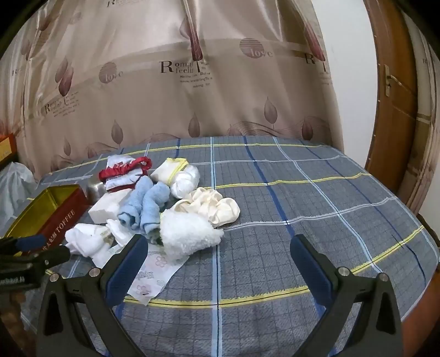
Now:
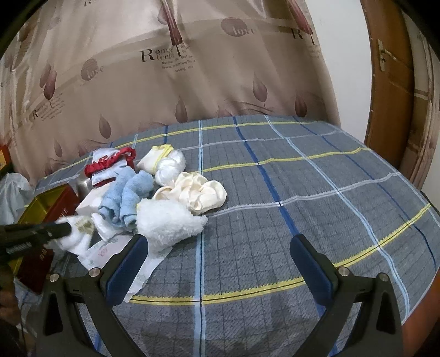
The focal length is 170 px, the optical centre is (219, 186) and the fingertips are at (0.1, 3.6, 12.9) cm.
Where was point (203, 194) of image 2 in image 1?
[220, 209]
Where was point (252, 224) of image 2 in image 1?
[263, 239]
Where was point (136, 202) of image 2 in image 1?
[157, 211]
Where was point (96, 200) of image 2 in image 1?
[112, 205]
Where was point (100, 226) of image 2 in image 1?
[117, 232]
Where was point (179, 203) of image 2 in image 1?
[200, 217]
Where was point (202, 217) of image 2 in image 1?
[220, 230]
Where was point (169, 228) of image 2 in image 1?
[192, 239]
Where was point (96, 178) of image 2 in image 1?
[111, 183]
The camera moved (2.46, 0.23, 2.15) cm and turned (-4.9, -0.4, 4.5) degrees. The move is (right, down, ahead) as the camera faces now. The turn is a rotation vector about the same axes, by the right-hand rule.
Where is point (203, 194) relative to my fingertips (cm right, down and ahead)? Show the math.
Match in image 1: (220, 209)
Lens distortion: small
Without the rotation = (220, 209) rotated by (4.9, 0.4, -4.5) degrees = (222, 194)
Parallax in x = 222 − 203 = 19 px
Pixels from centre = 222 − 219 = 3 px
Depth = (focal length × move right − pixels from centre × move ahead) / parallax = (170 × 2.46 − 3 × 2.15) / 19 = (418.2 − 6.45) / 19 = 411.75 / 19 = 21.7 cm
Right of the camera = (x − centre x) × depth / focal length = (203 − 219) × 21.7 / 170 = -2.0 cm
Down from the camera = (y − centre y) × depth / focal length = (194 − 186) × 21.7 / 170 = 1.0 cm
From the fingertips = (right, down, depth) − fingertips = (-2.0, 1.0, 21.7) − (0.1, 3.6, 12.9) = (-2.1, -2.6, 8.8) cm
If I closed now, would that point be between the fingertips? no
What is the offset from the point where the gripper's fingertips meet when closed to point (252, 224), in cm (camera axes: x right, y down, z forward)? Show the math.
Match in image 1: (263, 239)
Lens distortion: too large to triangulate
Estimated depth ≈ 18.9 cm
Right of the camera ≈ 3.8 cm
Down from the camera ≈ 4.4 cm
From the fingertips = (right, down, depth) − fingertips = (3.8, 4.4, 18.9) − (0.1, 3.6, 12.9) = (3.7, 0.8, 6.0) cm
If I closed now, would that point be between the fingertips? no
